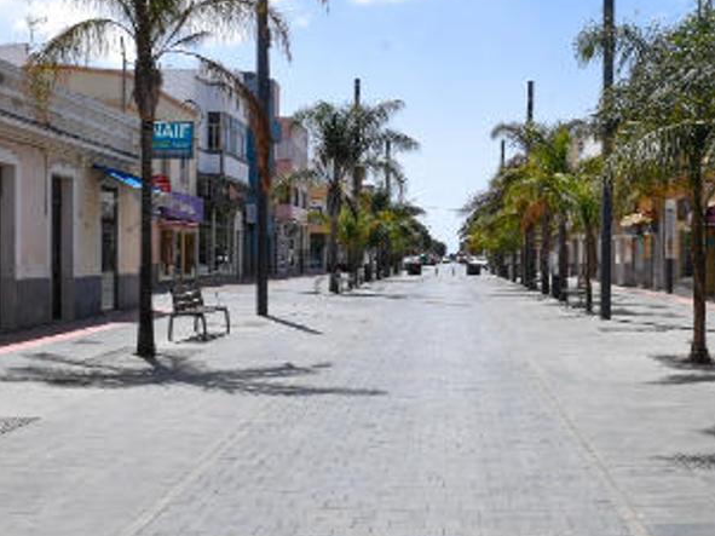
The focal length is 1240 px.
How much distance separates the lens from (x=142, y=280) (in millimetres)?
16834

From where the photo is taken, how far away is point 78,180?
25.2m

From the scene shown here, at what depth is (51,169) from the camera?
2338cm

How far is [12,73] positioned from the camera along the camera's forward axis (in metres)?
22.0

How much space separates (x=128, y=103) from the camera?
41.5 meters

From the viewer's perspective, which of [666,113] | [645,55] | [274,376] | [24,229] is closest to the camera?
[666,113]

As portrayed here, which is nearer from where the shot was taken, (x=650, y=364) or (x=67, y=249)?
(x=650, y=364)

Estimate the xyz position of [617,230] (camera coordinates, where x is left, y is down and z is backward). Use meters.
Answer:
(-12.21, -1.77, -57.34)

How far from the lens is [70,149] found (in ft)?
79.3

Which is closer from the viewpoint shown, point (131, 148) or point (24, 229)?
point (24, 229)

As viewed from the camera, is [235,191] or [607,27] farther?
[235,191]

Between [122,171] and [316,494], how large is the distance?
829 inches

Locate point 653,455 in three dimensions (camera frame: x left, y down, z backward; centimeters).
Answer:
(-210, 133, -863)

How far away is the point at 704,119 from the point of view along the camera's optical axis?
10013 millimetres

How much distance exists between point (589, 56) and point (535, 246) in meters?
42.6

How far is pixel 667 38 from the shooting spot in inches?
526

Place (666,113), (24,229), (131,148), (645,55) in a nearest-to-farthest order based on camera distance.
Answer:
(666,113) → (645,55) → (24,229) → (131,148)

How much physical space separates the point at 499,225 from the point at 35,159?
1281 inches

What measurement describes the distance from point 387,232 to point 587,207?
37556 mm

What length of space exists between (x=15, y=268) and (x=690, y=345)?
37.1 feet

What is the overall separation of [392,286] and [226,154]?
9.60 metres

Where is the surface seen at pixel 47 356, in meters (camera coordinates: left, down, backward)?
(4.11, 1.18, -16.92)

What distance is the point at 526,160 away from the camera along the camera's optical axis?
40415mm
